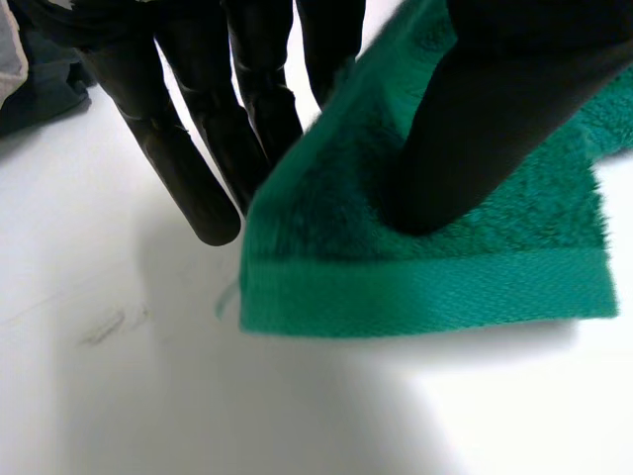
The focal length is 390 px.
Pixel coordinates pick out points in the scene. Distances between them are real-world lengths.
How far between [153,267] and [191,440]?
70mm

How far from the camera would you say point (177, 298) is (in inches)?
5.79

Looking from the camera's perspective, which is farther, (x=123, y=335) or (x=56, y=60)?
(x=56, y=60)

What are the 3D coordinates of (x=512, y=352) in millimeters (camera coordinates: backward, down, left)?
(-121, 35, -61)

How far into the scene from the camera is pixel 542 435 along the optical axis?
11.0 cm

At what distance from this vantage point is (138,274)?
0.514 feet

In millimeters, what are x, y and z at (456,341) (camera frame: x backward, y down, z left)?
(-124, 32, -45)

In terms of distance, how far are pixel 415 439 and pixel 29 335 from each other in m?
0.141

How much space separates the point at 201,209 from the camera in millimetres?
118

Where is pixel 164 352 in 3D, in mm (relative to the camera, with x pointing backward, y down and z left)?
(-135, 39, 53)

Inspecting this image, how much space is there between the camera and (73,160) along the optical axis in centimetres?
21.3

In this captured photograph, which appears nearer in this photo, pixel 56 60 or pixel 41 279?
pixel 41 279

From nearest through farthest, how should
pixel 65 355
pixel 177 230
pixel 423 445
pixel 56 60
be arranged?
pixel 423 445
pixel 65 355
pixel 177 230
pixel 56 60

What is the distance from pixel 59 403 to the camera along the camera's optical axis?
0.127 m

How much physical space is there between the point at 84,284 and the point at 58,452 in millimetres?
63

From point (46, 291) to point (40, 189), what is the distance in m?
0.073

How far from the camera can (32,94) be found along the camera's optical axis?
0.229 meters

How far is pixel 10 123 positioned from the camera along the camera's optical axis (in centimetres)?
23.5

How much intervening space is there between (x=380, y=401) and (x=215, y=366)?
5.5 centimetres

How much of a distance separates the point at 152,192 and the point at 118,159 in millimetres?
40

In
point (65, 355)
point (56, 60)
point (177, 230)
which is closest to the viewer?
point (65, 355)

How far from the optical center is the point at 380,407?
11.7 centimetres
